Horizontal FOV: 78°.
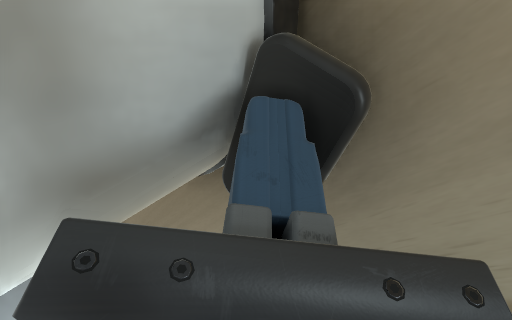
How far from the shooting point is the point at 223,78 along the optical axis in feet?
0.430

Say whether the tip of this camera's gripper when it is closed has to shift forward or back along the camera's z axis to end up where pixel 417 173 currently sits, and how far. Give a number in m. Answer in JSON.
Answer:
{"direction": "forward", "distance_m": 0.021}

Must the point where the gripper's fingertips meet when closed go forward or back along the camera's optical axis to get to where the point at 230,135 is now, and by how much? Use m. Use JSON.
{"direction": "forward", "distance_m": 0.035}

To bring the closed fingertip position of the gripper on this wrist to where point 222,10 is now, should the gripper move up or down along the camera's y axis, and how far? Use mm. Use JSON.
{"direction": "up", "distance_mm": 45}

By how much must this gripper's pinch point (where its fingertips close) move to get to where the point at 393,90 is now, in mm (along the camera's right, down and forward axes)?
(57, -21, 12)

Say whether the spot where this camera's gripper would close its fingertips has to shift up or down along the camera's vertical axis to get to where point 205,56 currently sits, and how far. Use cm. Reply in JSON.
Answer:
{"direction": "up", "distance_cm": 2.8}

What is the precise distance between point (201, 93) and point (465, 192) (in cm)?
12.4

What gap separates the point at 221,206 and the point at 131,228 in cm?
20.5

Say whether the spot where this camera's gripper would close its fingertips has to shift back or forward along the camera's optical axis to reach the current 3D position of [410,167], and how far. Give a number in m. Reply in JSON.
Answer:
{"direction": "forward", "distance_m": 0.022}

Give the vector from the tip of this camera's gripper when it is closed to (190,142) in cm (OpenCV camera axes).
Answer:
(-3.3, 0.3, 0.7)

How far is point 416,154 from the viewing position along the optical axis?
148 mm

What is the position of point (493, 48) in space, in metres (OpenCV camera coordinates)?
(0.086, -0.041, 0.115)

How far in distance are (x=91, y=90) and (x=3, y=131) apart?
0.023 metres

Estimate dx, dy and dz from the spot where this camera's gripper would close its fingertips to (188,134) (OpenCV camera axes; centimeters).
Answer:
(-3.3, 0.0, 0.1)

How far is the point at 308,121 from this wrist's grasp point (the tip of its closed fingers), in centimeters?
1.8

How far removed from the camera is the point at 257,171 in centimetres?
8.9

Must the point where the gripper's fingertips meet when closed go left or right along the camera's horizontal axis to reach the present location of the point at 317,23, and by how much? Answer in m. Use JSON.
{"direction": "right", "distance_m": 0.025}

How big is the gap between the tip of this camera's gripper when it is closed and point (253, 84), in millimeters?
23

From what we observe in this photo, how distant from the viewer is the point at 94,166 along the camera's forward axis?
10.1 centimetres

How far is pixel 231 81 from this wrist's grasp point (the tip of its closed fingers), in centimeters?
2.8
